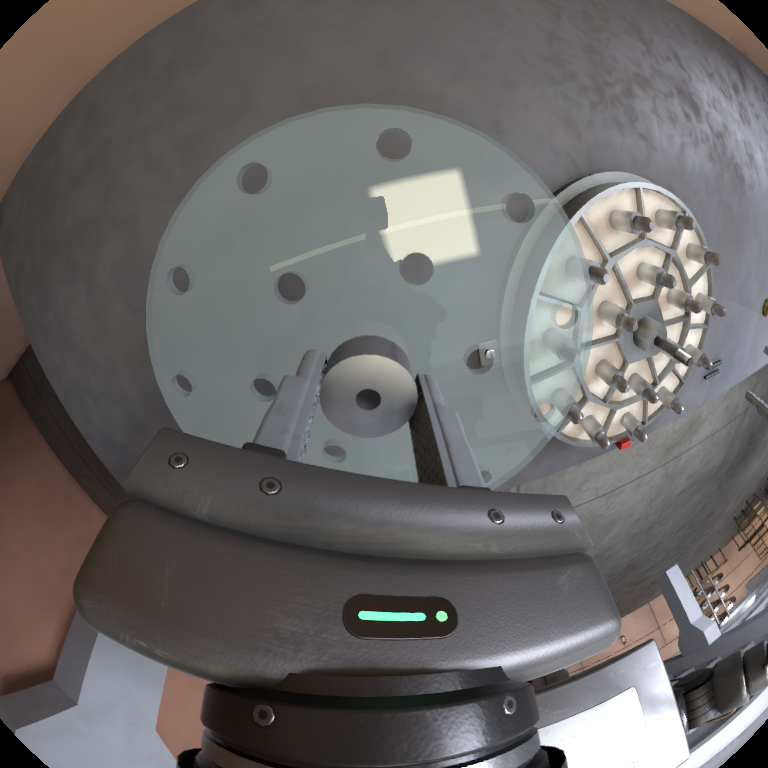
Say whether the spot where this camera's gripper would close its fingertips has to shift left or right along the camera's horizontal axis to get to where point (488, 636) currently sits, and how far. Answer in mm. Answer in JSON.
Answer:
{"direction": "right", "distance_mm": 25}

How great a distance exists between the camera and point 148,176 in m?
0.17

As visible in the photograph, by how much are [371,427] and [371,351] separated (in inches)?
1.48

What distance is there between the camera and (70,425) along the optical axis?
1347mm

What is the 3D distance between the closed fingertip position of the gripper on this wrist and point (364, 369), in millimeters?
25

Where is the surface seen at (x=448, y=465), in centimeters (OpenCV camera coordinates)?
(2.1, 2.7, 9.6)

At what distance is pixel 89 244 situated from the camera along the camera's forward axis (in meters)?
0.19

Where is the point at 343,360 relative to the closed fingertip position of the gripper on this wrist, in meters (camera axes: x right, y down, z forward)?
(-0.009, -0.008, -0.027)

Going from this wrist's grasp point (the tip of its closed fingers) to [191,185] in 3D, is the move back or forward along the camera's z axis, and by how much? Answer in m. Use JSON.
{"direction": "forward", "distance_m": 0.029}

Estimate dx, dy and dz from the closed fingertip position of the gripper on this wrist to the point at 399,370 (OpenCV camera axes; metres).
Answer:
(0.014, -0.004, -0.023)

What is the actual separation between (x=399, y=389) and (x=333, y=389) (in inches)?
1.13

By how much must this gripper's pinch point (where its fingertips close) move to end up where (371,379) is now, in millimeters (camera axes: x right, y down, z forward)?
(2, 0, -22)

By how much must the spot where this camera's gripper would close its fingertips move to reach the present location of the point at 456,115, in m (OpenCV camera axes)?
(0.063, -0.203, 0.014)

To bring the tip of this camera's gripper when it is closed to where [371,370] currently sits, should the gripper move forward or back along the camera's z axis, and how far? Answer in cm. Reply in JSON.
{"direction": "back", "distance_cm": 2.4}

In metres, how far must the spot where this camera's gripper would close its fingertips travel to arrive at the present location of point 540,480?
1.86

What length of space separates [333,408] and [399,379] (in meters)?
0.03

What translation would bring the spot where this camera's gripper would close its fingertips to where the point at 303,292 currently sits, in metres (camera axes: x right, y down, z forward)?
(-0.058, -0.072, 0.085)

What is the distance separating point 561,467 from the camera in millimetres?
357

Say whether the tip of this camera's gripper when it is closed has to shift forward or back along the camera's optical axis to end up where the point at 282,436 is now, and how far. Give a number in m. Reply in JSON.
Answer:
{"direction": "back", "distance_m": 0.067}

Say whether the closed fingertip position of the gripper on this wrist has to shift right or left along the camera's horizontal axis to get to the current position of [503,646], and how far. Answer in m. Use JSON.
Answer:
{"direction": "right", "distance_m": 0.028}
